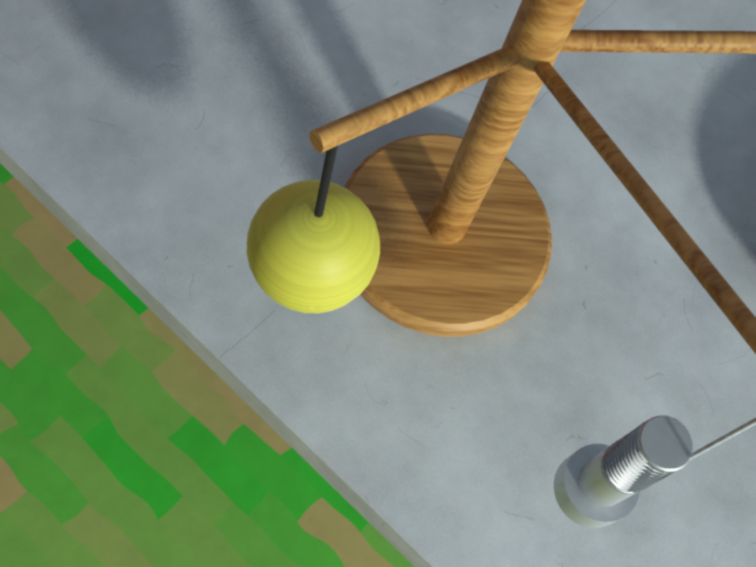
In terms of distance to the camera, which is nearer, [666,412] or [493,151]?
[493,151]

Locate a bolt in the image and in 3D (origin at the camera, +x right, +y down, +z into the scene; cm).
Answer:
(620, 471), at (8.6, 6.7, 36.4)

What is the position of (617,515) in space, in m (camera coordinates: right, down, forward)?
(0.093, 0.090, 0.397)

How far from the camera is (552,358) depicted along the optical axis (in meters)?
0.532

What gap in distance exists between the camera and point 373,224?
42.7 centimetres

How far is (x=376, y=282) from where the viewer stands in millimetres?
519

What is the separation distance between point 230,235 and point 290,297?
126 millimetres

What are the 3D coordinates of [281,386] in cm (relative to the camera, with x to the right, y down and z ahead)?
(-4.8, 5.1, 50.5)

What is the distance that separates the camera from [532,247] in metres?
0.540

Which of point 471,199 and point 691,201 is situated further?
point 691,201

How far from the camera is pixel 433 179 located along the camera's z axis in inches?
21.56

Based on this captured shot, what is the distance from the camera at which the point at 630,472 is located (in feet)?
1.173

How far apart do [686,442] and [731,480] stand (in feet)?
0.645

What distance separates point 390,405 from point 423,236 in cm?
9.0

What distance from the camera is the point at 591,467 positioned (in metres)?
0.388

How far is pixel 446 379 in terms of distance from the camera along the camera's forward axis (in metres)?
0.519

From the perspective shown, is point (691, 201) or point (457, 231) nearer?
point (457, 231)

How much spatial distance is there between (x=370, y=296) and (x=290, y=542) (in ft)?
2.744
